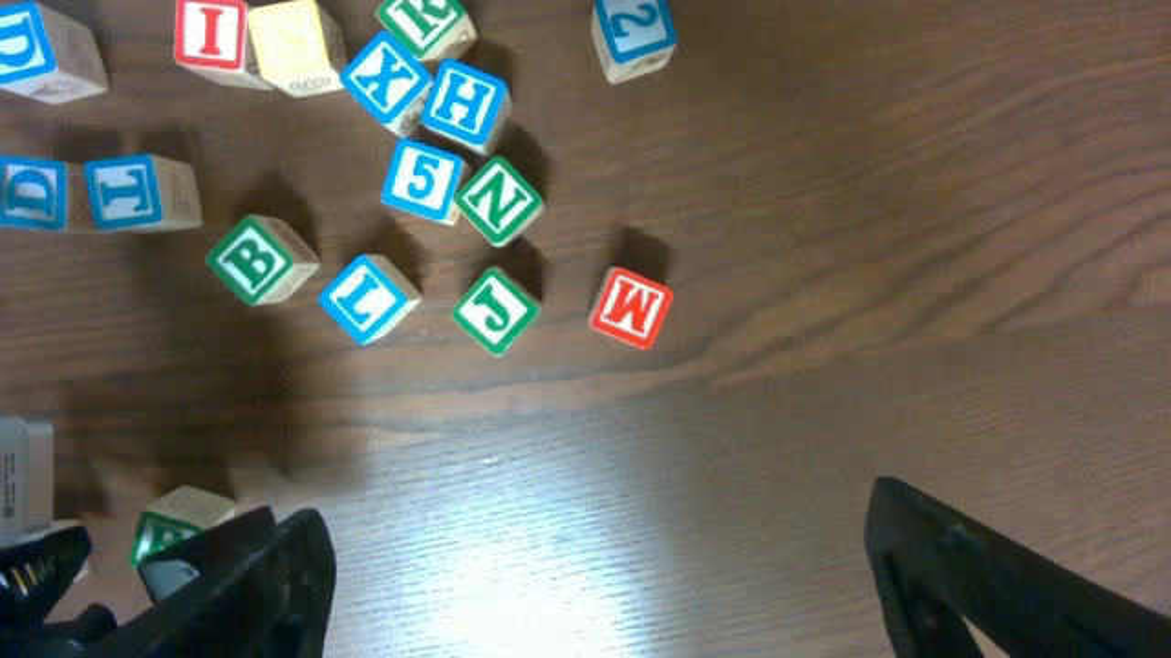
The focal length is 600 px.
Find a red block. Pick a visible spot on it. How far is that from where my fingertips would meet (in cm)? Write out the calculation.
Where the fingertips would meet: at (578, 543), depth ≈ 9.5 cm
Red block: at (632, 304), depth ≈ 27.1 cm
Ahead = object depth - fingertip depth = 27.1 - 9.5 = 17.6 cm
Right of the fingertips ≈ 2.4 cm
Down from the fingertips ≈ -4.5 cm
Total distance = √(ahead² + right² + down²) = √(17.6² + 2.4² + (-4.5)²) = 18.3 cm
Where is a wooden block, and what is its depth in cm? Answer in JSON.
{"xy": [50, 57], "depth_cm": 25.3}
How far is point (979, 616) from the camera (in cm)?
6.8
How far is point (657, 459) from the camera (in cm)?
31.1
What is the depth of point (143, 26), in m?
0.282
